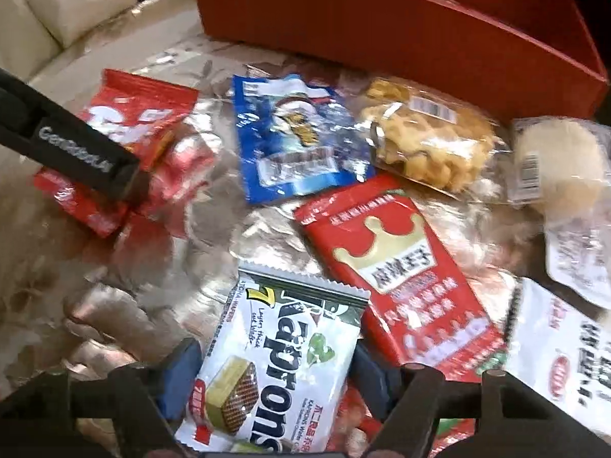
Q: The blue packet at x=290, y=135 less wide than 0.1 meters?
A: Yes
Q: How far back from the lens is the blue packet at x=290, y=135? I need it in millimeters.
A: 199 millimeters
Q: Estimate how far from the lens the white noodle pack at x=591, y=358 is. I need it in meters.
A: 0.137 meters
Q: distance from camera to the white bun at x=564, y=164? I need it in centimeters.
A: 15.3 centimeters
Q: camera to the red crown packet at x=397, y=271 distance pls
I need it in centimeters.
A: 17.3 centimeters
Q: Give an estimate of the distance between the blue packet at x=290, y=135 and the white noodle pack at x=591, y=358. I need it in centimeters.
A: 20.3 centimeters
